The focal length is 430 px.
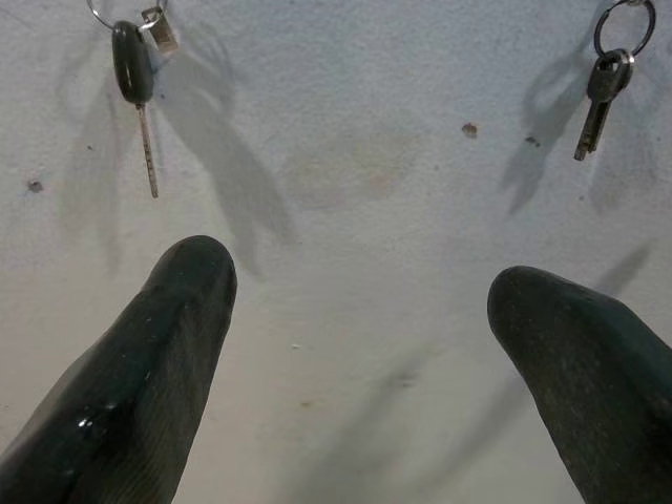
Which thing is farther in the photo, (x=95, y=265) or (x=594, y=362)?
(x=95, y=265)

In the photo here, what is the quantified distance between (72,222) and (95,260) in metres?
0.027

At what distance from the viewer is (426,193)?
24.2 cm

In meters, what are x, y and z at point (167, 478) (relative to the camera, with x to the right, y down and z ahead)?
(-0.028, 0.037, 0.068)

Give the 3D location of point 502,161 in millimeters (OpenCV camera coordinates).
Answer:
(90, -47, 232)

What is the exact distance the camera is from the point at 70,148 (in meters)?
0.225

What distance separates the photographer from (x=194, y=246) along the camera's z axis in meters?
0.095

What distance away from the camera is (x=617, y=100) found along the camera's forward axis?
0.705 feet

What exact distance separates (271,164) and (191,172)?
1.74 inches

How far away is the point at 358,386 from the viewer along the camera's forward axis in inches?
12.55

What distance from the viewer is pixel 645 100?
215mm

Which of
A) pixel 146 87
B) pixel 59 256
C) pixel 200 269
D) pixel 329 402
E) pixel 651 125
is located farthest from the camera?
pixel 329 402

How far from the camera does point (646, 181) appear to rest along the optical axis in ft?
0.776

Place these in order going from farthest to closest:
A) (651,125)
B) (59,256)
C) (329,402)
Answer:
(329,402)
(59,256)
(651,125)

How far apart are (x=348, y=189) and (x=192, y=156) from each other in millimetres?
86

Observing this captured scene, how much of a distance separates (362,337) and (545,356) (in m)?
0.218

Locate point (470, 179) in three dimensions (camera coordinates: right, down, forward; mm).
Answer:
(74, -38, 237)

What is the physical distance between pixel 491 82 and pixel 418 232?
0.090 metres

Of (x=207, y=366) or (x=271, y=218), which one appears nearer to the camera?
(x=207, y=366)

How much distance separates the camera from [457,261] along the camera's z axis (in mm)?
265

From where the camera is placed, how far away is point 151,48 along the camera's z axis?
20.0 centimetres

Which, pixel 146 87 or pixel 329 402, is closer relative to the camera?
pixel 146 87

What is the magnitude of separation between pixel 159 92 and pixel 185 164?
3.8 centimetres
